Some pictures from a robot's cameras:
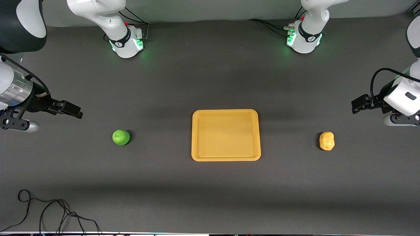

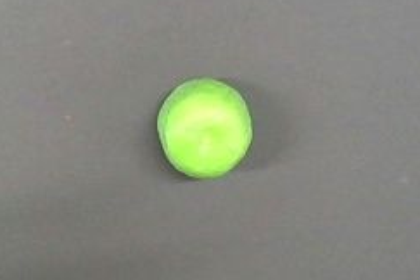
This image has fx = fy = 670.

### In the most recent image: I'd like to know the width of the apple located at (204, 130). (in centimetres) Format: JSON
{"value_cm": 7.3}

